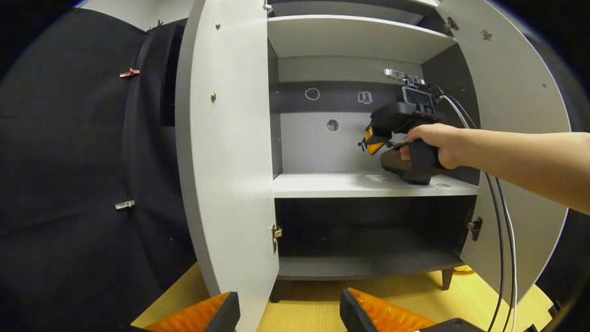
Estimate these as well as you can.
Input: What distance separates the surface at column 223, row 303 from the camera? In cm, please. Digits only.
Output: 10.9
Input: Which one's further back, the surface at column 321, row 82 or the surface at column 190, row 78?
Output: surface at column 321, row 82
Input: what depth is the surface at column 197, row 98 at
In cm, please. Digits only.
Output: 14.7
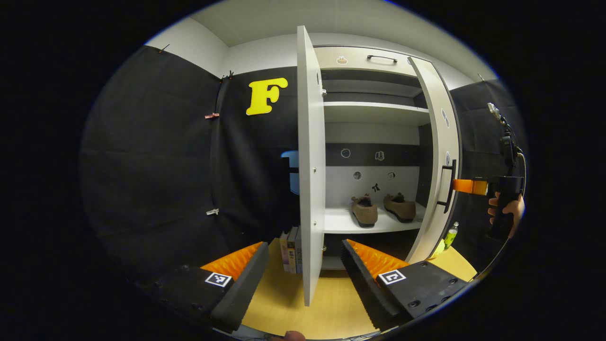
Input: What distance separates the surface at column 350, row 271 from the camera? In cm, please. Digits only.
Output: 10.0
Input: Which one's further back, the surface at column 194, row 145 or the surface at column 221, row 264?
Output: surface at column 194, row 145
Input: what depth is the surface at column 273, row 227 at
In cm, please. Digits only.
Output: 100.8
